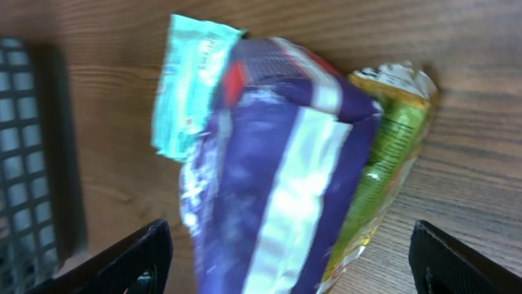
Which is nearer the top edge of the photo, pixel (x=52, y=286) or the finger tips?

the finger tips

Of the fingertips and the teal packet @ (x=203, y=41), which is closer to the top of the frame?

the teal packet @ (x=203, y=41)

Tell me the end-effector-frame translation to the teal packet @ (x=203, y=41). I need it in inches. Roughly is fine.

3 inches to the left, 1 inch up, 7 inches forward

